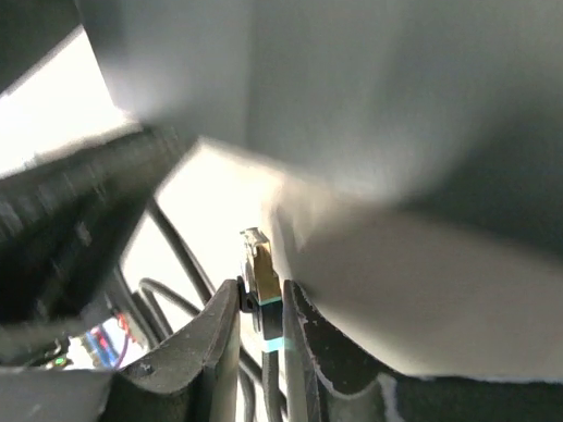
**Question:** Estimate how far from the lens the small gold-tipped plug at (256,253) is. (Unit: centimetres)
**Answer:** 13.4

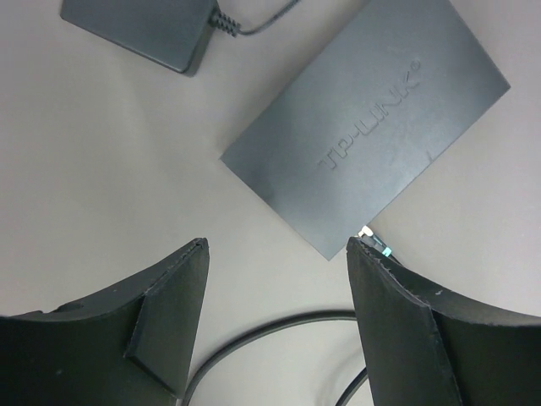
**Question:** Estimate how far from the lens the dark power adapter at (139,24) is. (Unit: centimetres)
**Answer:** 17.5

